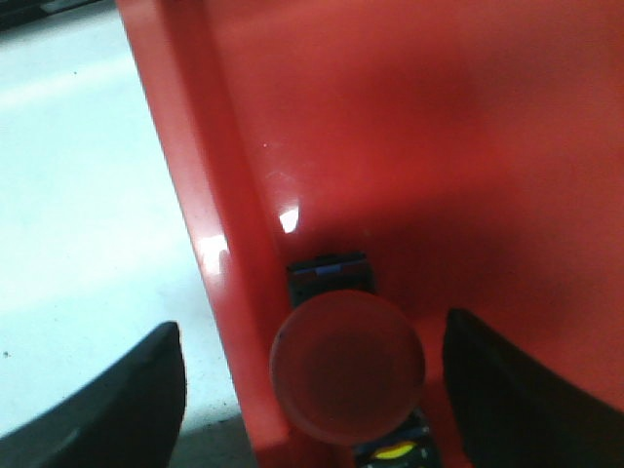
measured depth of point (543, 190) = 187 mm
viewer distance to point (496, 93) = 184 mm
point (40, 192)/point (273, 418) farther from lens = point (40, 192)
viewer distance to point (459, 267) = 190 mm
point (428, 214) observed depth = 188 mm
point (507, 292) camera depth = 190 mm
